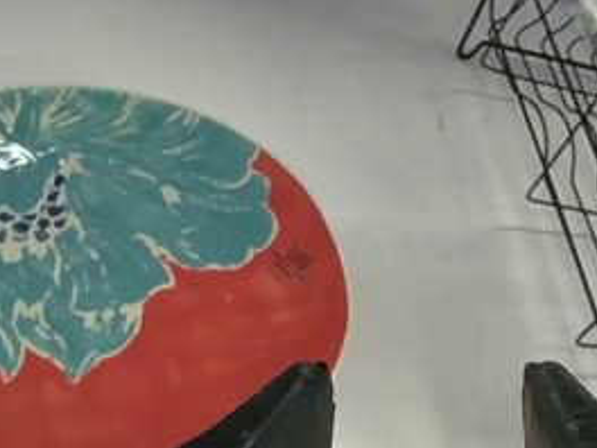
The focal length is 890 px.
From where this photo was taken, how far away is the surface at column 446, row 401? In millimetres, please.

About 469mm.

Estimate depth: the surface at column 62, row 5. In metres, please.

Roughly 0.552m.

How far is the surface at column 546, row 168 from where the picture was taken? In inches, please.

The surface at column 546, row 168 sits about 24.8in away.

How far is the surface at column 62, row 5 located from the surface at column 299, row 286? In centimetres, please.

It's about 25.5cm.

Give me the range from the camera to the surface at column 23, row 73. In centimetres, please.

I'd estimate 50.9cm.

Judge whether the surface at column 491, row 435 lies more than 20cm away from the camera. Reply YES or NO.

YES

